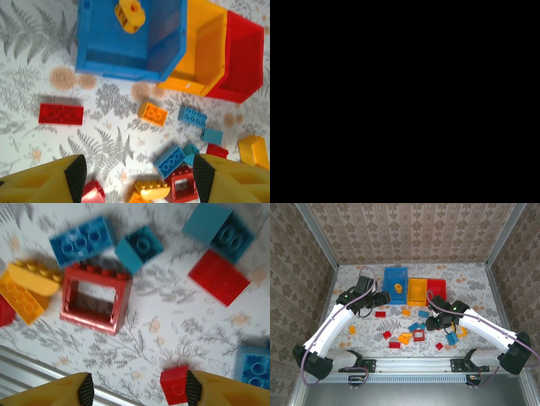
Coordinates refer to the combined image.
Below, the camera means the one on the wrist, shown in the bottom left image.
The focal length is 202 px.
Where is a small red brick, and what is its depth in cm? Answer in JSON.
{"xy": [174, 386], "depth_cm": 21.4}
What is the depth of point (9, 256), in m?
0.246
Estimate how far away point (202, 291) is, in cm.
20.9
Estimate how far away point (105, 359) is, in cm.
25.0
